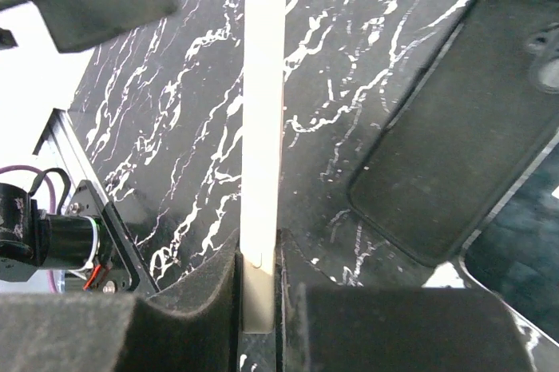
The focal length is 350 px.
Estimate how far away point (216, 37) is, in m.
0.345
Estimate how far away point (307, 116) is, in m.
0.259
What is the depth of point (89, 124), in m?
0.493
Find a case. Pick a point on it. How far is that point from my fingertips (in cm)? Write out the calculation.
Where the fingertips would meet: pixel (261, 236), depth ≈ 14.9 cm
Case: pixel (451, 136), depth ≈ 19.1 cm
Forward = object depth − fingertip depth = 19.1 − 14.9 = 4.2 cm
Right of the fingertips ≈ 10.3 cm
Down from the fingertips ≈ -5.0 cm
Distance = √(forward² + right² + down²) = √(4.2² + 10.3² + (-5.0)²) = 12.2 cm
